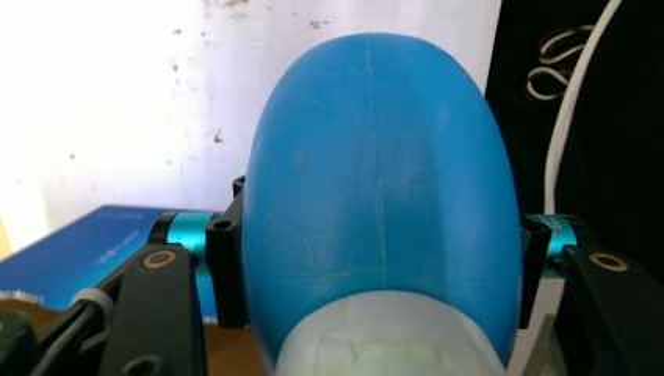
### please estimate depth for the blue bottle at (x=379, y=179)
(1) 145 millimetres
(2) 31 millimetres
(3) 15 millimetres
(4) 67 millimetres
(4)

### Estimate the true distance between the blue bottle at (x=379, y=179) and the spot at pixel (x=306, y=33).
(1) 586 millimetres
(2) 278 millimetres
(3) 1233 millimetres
(2)

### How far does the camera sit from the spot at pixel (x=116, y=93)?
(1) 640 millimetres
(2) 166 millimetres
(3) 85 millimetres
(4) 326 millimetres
(4)

